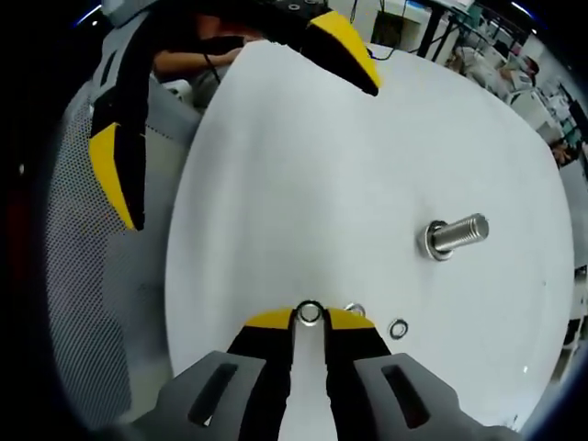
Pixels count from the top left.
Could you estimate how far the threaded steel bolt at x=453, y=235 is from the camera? about 108 mm
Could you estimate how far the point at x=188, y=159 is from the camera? about 179 mm
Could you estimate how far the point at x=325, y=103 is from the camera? about 190 mm
